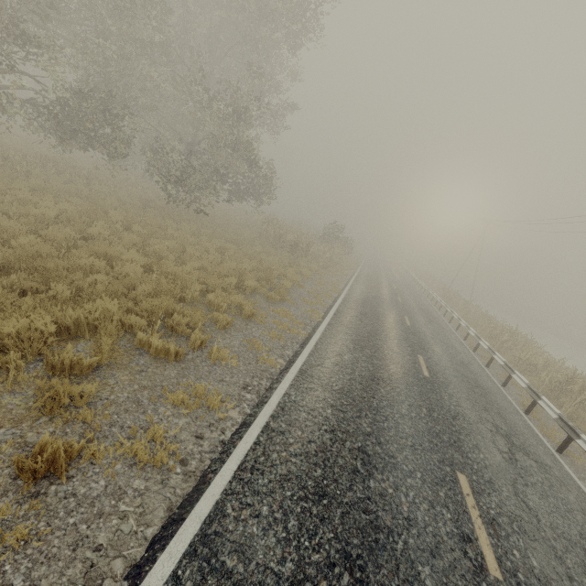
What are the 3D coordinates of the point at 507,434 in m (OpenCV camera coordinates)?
(5.72, 3.77, 7.81)

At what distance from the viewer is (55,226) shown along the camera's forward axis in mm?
8773

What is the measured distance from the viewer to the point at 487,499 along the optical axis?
505 cm

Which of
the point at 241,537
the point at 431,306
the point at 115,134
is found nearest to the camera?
the point at 241,537

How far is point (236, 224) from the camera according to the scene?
22.8 meters

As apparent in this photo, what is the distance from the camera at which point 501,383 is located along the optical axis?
41.9ft

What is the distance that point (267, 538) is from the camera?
319 centimetres

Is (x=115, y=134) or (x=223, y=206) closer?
(x=115, y=134)

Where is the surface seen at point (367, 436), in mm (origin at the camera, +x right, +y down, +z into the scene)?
(1379, 2648, 5414)

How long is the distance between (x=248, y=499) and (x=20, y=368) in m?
3.67

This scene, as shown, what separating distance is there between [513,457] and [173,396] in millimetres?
7621

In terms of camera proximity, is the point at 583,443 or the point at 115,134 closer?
the point at 583,443

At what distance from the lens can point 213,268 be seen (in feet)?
34.8

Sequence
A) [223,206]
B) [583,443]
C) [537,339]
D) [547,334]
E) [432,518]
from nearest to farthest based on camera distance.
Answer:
[432,518] < [583,443] < [223,206] < [537,339] < [547,334]

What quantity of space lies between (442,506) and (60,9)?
82.0 ft

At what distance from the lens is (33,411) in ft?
11.4

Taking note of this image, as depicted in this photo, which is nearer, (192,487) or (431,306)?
(192,487)

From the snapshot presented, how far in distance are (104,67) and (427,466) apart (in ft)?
69.3

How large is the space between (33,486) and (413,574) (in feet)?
14.0

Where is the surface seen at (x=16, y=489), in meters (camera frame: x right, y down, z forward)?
(-2.75, 1.95, 2.91)

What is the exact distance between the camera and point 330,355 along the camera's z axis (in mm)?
8102

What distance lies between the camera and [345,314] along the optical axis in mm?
12469
